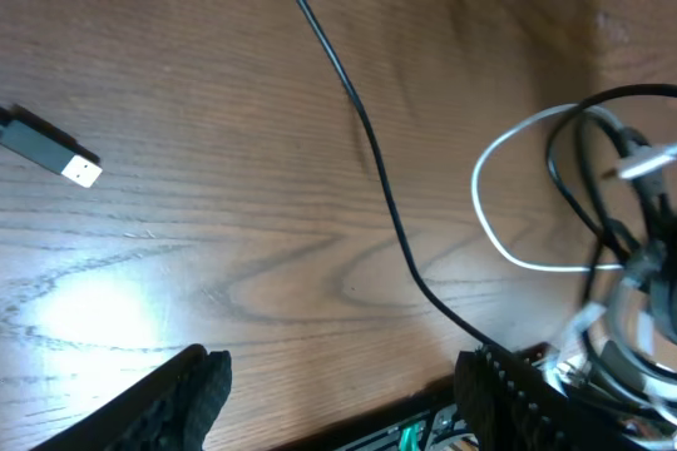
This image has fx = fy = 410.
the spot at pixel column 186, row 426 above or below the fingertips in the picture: below
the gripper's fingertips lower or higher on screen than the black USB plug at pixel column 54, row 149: lower
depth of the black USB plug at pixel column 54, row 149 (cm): 18.5
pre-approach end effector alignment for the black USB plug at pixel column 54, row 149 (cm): 13.2 to the left / 2.2 up
